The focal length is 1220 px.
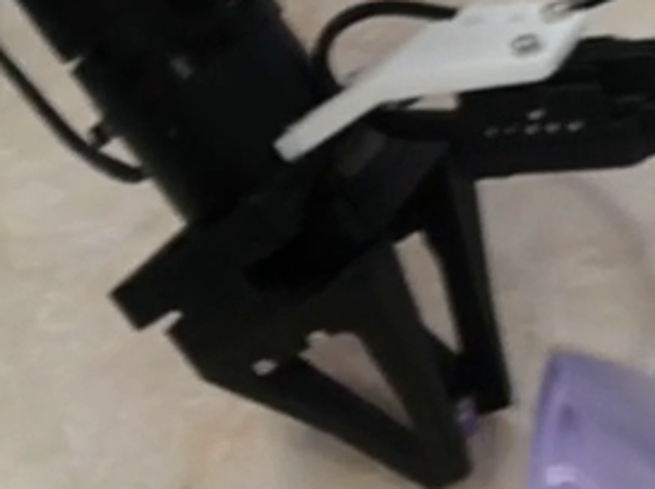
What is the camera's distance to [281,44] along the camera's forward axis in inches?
12.58

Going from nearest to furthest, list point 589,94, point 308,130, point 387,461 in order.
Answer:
point 589,94, point 308,130, point 387,461

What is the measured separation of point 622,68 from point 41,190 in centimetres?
28.8

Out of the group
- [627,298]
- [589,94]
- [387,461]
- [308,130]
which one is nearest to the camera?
[589,94]

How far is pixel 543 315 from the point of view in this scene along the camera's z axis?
40.4cm

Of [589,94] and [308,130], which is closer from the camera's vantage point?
[589,94]

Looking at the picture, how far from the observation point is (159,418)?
0.388 metres

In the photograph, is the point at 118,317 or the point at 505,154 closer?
the point at 505,154

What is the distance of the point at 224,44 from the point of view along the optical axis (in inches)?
12.19

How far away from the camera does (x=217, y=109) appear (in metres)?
0.309

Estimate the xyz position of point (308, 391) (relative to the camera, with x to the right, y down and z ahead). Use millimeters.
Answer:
(-5, 40, 332)

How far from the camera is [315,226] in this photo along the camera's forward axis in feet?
1.007

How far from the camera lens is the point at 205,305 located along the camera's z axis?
1.021 feet

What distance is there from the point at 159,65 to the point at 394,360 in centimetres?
9.6

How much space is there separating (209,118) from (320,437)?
115 mm

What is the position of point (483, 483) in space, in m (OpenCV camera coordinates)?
(0.045, 0.070, 0.353)

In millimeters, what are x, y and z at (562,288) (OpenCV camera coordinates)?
(80, 15, 414)

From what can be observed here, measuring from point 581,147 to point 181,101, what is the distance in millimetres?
102

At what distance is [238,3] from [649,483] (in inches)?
10.11

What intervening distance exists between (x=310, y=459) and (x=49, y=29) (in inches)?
5.85

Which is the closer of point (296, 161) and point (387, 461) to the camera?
point (296, 161)

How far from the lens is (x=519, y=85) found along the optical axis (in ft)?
0.911

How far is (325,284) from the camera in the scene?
301 mm
